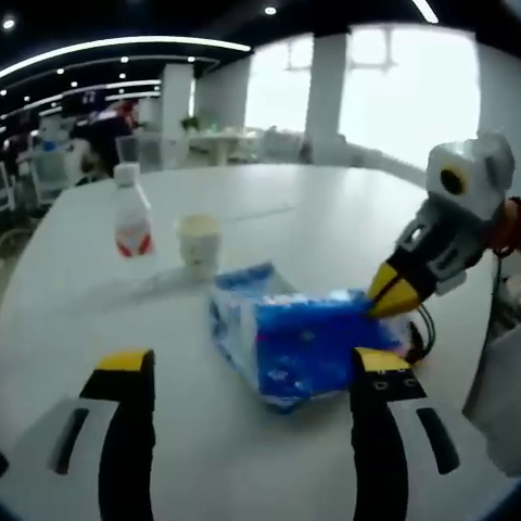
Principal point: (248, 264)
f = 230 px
What are the camera-frame x, y, z coordinates of the crinkled blue plastic packet, in cm? The axes are x forward, y left, z up.
(14.9, -2.7, -6.0)
Hey, could you tell me where the paper cup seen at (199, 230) sits relative to the gripper camera? Give me x, y, z in cm, with the axes defined as x forward, y left, z up.
(31.5, 7.1, 3.3)
